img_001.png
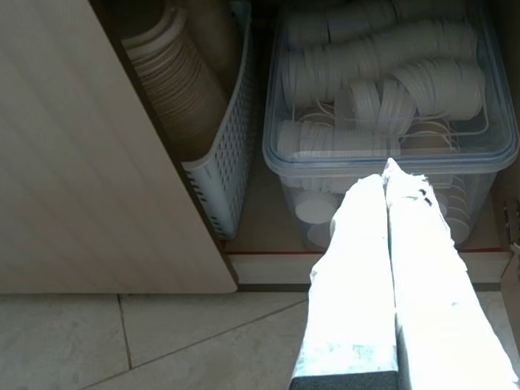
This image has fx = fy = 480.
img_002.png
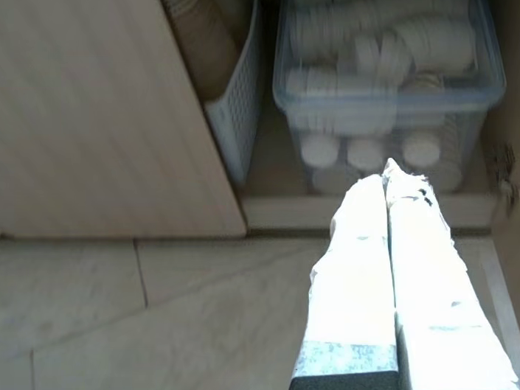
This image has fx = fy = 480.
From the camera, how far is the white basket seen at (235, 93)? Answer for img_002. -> 28.2 in
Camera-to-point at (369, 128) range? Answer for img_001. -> 23.5 in
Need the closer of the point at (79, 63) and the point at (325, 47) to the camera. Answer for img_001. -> the point at (79, 63)
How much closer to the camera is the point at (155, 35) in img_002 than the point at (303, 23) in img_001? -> 8.0 in
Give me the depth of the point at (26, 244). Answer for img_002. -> 37.7 in
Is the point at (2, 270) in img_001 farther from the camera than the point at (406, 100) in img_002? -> yes
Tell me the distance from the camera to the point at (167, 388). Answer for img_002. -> 29.1 in
